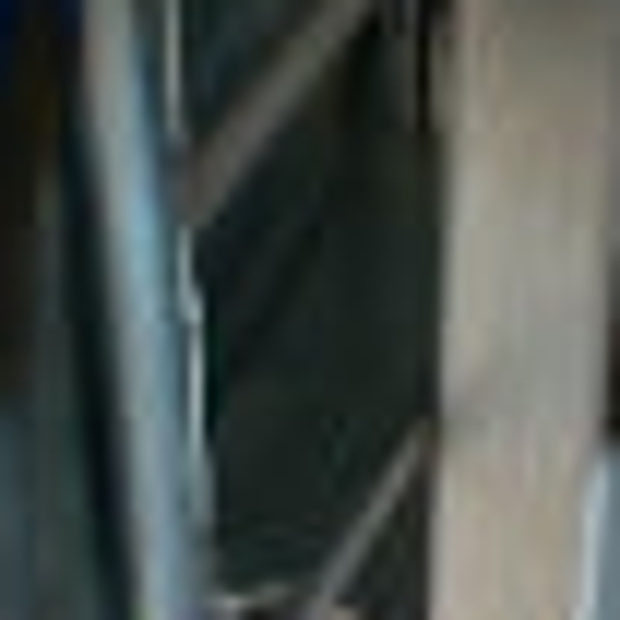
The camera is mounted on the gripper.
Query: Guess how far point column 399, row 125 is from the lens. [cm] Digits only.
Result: 25.4
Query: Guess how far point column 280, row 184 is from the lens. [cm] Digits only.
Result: 23.5
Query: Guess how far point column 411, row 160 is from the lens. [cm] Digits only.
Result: 25.0
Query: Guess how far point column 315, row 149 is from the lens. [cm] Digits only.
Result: 24.3
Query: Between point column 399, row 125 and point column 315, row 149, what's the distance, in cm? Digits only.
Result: 1.9
